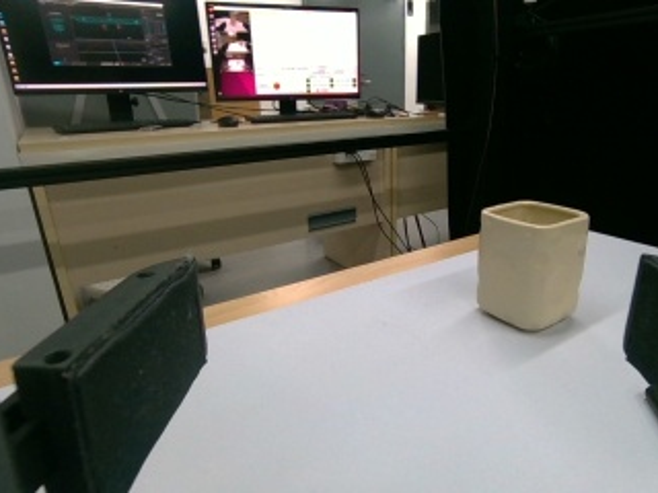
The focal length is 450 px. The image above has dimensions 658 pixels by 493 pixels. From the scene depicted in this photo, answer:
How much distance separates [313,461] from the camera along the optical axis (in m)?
0.286

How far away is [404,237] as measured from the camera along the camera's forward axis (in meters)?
1.958

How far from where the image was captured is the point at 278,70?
1.833 metres

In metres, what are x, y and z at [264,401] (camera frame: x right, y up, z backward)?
(-0.048, -0.119, -0.346)

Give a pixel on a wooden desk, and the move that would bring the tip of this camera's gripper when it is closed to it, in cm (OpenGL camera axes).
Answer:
(237, 194), offset (-32.2, 18.4, -142.2)

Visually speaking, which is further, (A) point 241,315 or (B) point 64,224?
(B) point 64,224

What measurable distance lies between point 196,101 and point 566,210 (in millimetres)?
1717

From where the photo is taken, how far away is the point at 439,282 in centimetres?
53.7

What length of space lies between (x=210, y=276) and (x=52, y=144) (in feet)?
3.472

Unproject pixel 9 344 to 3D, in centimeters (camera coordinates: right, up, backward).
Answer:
(-88.0, -27.1, -130.8)

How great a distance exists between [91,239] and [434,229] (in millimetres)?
1399

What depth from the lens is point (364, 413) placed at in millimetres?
324

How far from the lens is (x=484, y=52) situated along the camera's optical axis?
1.396 m

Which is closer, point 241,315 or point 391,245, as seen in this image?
point 241,315

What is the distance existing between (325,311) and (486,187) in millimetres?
1196

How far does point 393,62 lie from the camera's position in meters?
3.414

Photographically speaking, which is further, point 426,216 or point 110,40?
point 426,216

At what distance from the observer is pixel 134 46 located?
161.9 cm
